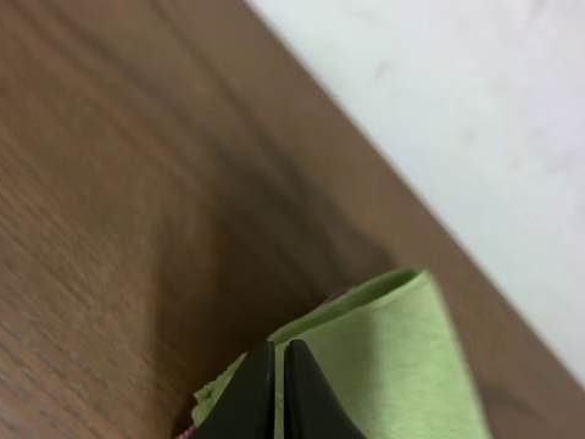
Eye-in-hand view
From the camera, how far is point (x=76, y=165)?
A: 21 cm B: 35 cm
A: 21 cm
Of point (x=219, y=306) and point (x=584, y=334), which one is farther from the camera?
A: point (x=219, y=306) B: point (x=584, y=334)
B: point (x=584, y=334)
Depth reading at point (x=511, y=276)?
A: 65 cm B: 38 cm
B: 38 cm
